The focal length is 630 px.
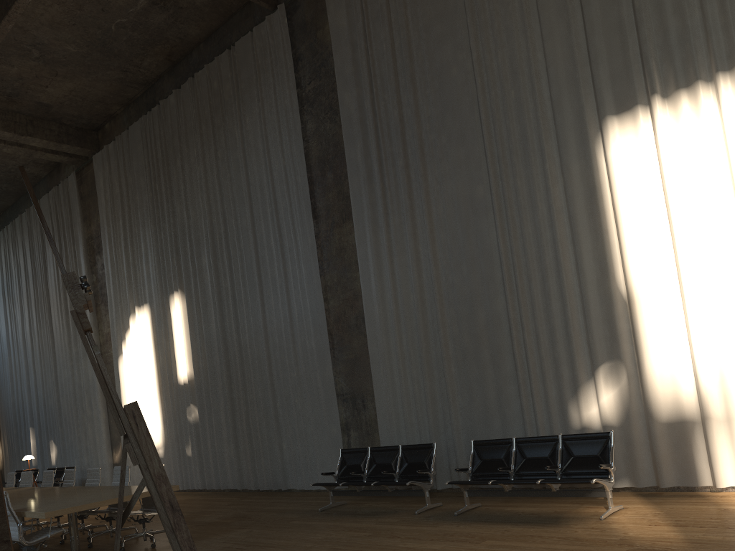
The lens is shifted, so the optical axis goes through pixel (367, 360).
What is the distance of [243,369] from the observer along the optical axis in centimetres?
1242

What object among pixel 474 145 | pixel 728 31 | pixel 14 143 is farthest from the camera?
pixel 14 143

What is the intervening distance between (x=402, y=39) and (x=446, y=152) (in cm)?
197

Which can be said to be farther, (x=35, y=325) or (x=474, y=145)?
(x=35, y=325)

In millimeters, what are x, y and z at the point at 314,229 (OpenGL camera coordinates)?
(-929, 2317, -11106)

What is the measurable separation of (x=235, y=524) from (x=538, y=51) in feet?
24.7

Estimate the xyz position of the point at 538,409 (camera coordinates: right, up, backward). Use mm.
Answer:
(2214, -628, -8159)

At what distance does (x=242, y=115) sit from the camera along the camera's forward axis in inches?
474

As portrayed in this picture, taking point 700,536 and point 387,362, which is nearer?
point 700,536

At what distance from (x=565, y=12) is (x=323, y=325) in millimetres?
5774

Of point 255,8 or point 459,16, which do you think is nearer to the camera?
point 459,16

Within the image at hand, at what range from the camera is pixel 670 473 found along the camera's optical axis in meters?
7.12

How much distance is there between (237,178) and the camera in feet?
40.2

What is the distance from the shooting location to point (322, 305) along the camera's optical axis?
10.9m

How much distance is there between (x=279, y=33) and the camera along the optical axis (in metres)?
11.3

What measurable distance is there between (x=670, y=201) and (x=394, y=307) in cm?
409

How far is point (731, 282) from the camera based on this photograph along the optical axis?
21.8 feet

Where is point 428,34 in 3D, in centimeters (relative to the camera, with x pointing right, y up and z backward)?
(88, 473, -913)

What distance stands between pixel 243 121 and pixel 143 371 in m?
6.32

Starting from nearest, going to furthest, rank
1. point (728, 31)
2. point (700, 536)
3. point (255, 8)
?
point (700, 536) → point (728, 31) → point (255, 8)

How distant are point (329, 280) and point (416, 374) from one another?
2.54 m

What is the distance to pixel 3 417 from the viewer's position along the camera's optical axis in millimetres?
21393

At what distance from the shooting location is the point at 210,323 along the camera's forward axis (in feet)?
42.9
